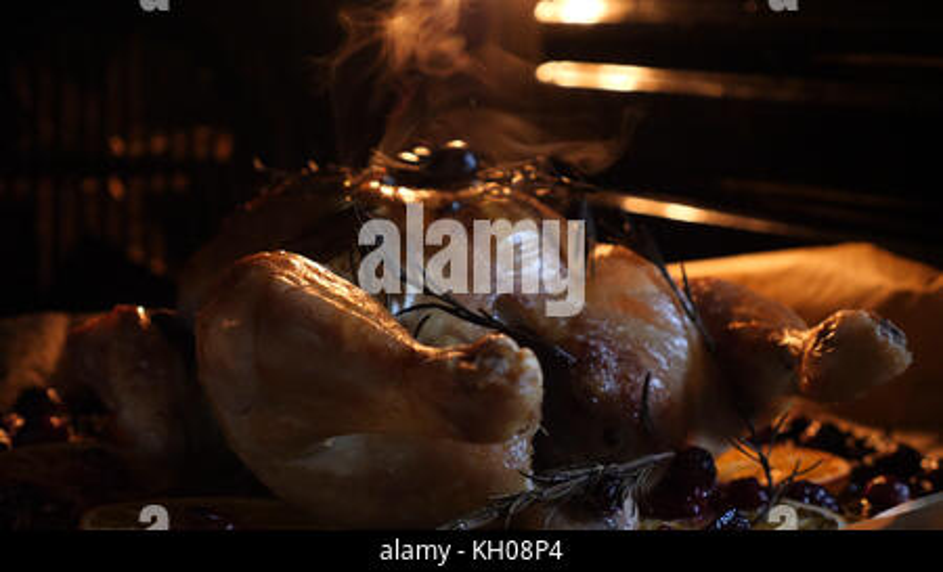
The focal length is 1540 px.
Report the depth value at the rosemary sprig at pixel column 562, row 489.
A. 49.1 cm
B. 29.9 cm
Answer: A
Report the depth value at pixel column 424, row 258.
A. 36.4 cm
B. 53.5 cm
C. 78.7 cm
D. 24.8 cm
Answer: B
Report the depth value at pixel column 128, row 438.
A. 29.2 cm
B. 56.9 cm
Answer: B
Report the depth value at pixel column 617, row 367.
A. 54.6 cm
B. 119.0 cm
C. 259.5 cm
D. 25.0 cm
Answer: A
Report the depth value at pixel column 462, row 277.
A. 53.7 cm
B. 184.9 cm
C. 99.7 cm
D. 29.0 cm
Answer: A
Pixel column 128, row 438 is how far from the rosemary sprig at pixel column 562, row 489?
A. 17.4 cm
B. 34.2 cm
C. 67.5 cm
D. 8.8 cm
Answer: A
